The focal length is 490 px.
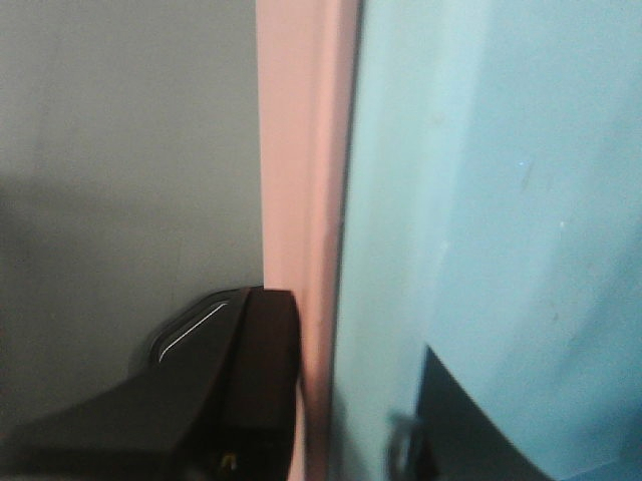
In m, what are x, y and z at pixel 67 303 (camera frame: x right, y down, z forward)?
(-0.462, 0.162, 0.955)

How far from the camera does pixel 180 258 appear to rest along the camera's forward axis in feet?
3.259

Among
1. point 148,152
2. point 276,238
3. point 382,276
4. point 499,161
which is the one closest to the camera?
point 382,276

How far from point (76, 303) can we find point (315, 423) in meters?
0.970

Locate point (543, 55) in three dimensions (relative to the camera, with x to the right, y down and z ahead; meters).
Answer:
(0.073, -0.051, 0.155)

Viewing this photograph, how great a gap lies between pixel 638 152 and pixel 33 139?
100.5cm

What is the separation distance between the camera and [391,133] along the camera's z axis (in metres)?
0.075

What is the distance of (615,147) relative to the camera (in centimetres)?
17.9

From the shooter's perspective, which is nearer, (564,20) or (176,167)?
(564,20)

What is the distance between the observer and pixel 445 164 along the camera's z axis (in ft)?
0.220

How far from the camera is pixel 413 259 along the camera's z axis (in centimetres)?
7.1

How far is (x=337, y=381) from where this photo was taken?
0.324ft

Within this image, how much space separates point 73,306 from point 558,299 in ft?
3.115

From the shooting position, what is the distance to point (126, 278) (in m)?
0.974

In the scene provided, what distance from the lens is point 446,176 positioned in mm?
67

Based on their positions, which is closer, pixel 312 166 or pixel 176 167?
pixel 312 166

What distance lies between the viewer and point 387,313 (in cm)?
7.9

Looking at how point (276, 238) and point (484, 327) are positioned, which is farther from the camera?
point (484, 327)

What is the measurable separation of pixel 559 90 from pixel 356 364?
121 mm

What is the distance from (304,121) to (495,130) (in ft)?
0.303

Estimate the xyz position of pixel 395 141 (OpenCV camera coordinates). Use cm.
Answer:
(1.3, -1.2, 7.4)

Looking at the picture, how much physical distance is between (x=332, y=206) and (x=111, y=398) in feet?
0.159

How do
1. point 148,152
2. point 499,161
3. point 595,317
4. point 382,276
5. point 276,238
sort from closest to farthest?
point 382,276 < point 276,238 < point 499,161 < point 595,317 < point 148,152
